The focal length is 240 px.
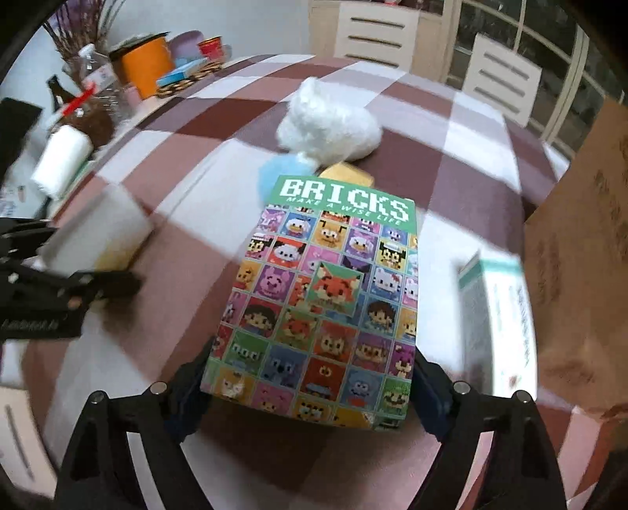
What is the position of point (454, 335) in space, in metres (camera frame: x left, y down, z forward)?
(-0.087, 0.039, 0.122)

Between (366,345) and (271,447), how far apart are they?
0.08 metres

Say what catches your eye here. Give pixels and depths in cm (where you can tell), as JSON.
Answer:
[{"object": "white-and-teal carton", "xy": [499, 314], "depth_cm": 9.9}, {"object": "white fluffy toy", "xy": [329, 125], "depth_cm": 13.7}, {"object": "brown container", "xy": [577, 255]}]

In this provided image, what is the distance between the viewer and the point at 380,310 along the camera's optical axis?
0.09 m

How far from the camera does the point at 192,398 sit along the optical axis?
0.241ft

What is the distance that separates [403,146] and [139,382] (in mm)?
293

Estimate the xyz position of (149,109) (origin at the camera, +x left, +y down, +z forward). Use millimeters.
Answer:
(318, -322, 317)

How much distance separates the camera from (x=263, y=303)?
9.3 centimetres

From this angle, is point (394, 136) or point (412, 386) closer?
point (412, 386)

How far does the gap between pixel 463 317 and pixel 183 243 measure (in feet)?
0.65

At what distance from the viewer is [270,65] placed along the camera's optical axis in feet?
1.16

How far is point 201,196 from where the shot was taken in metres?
0.18

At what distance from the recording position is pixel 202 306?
13.7 cm

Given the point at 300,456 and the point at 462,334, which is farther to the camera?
the point at 462,334

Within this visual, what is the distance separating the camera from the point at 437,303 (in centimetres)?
13.2

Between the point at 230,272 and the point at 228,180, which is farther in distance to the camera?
the point at 228,180

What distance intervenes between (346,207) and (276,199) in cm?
3.5

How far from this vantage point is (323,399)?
0.08m
